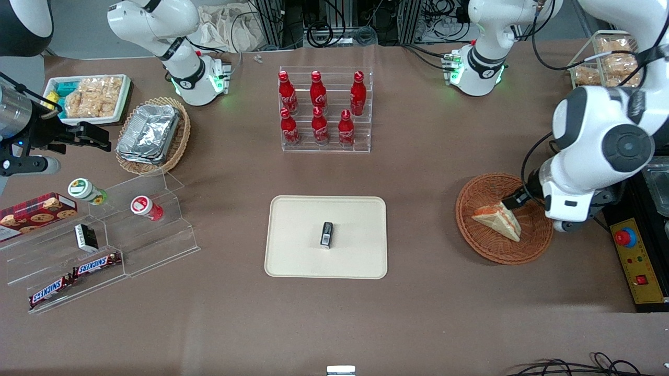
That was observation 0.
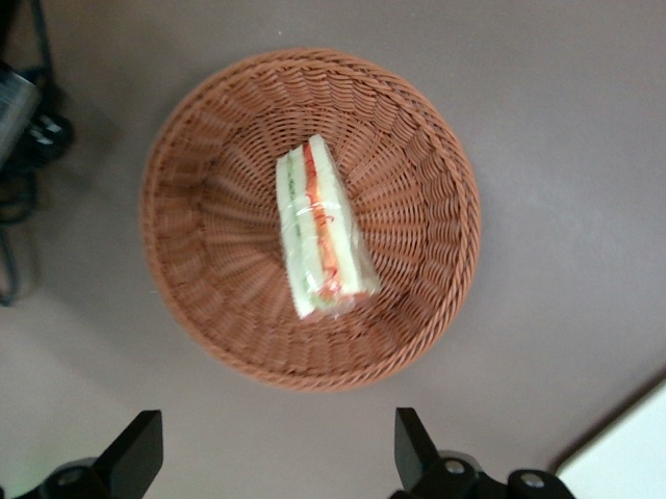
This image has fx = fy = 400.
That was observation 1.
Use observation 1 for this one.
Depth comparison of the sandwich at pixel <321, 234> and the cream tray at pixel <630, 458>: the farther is the cream tray.
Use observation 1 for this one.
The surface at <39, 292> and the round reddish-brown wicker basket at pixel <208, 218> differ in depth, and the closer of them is the round reddish-brown wicker basket at pixel <208, 218>.
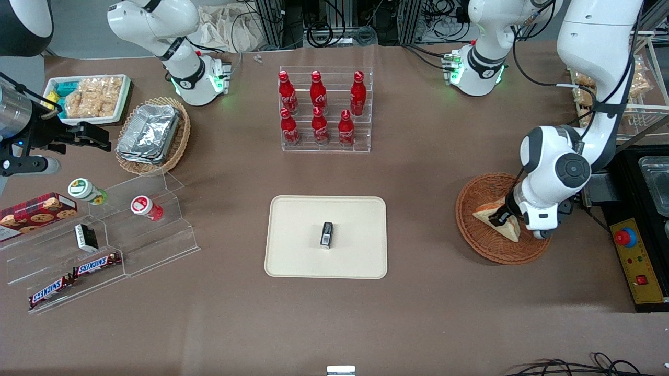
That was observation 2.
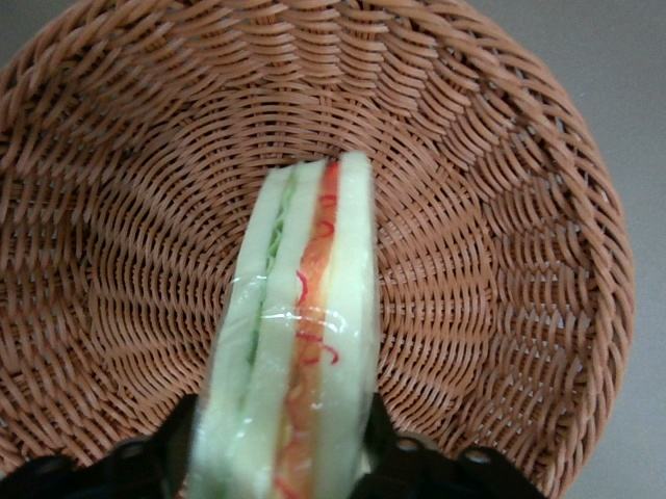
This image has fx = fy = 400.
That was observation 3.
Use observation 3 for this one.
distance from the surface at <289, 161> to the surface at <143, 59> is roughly 8cm
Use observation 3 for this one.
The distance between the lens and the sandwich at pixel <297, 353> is 13cm.
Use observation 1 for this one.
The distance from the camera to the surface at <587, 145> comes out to 35cm.
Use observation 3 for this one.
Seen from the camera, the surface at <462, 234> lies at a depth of 20cm.
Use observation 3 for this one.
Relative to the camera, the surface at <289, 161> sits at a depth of 20cm.
